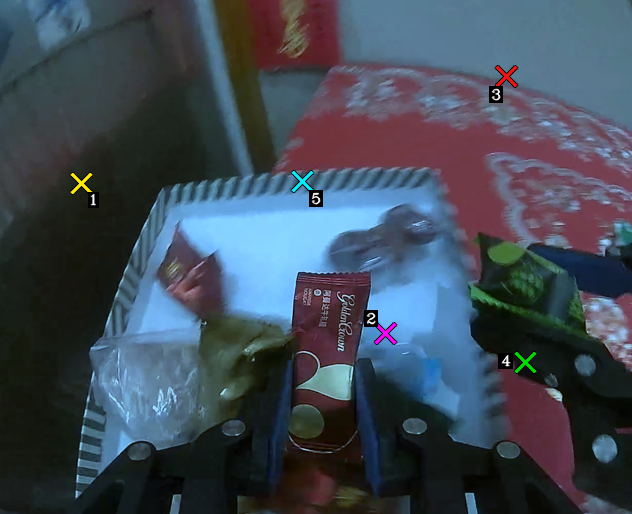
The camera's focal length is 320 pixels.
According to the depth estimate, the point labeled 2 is 185 millimetres from the camera.
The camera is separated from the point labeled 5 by 235 millimetres.
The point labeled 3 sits 472 millimetres from the camera.
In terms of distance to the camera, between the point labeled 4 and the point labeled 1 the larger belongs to the point labeled 1.
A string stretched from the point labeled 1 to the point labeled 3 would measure 729 millimetres.
